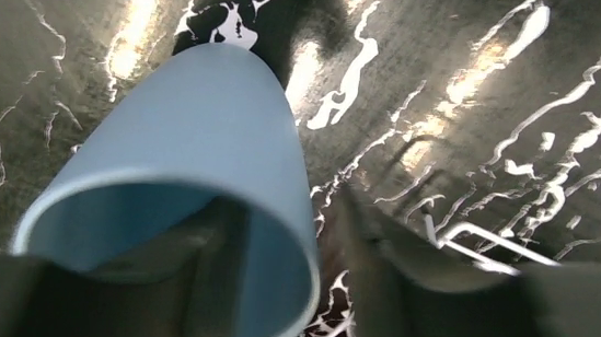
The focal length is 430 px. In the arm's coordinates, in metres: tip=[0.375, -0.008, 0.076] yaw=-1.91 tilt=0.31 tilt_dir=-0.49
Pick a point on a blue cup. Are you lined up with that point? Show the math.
Blue cup: pixel (203, 131)
Going straight down, the gripper lands at: (295, 185)
Gap right in the image ~ -0.023 m
Gap up in the image ~ 0.038 m
Image right, in the arm's axes = (cos(yaw), sin(yaw)) = (cos(-1.91), sin(-1.91)) = (-0.333, -0.943)
Image up, in the arm's axes = (-sin(yaw), cos(yaw)) = (0.943, -0.333)
Move = gap right * image right + gap up * image up = -0.023 * (-0.333, -0.943) + 0.038 * (0.943, -0.333) = (0.043, 0.009) m
Goal = tip + move = (0.375, -0.008) + (0.043, 0.009) = (0.418, 0.001) m
Length of the move = sqrt(0.043**2 + 0.009**2) = 0.044 m
Lined up (within 0.02 m)? 0.044 >= 0.02, so no
